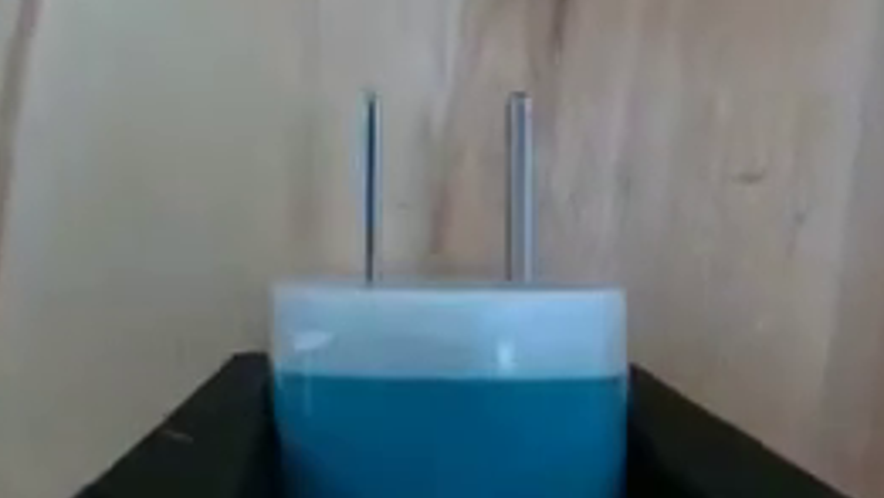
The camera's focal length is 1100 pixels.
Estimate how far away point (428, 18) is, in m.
0.116
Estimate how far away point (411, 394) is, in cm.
8.4
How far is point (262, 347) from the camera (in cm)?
11.5
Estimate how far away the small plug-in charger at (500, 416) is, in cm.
8.5
